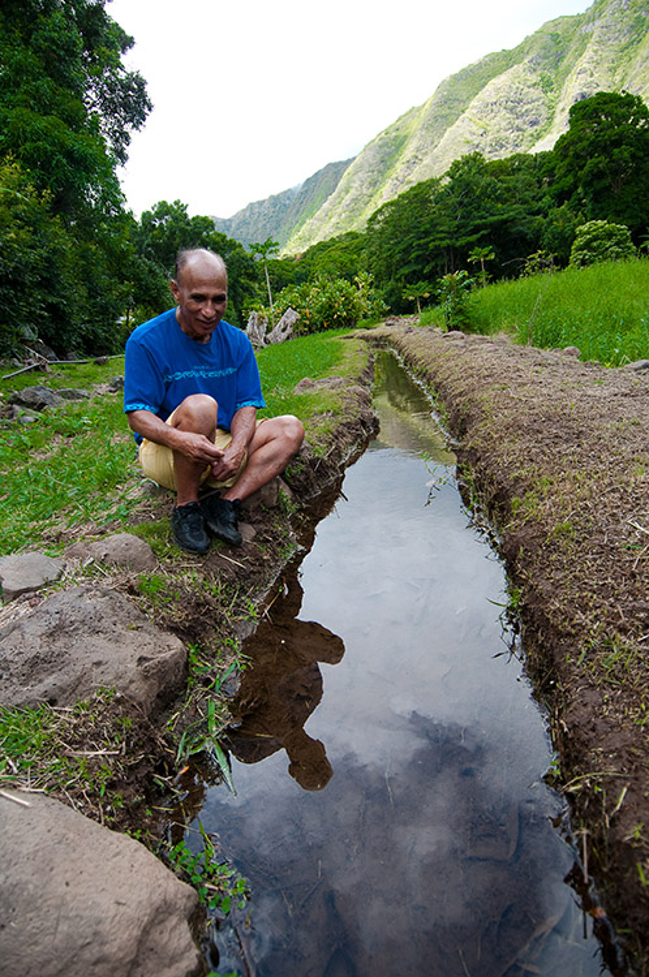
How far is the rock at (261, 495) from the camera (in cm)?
317.2
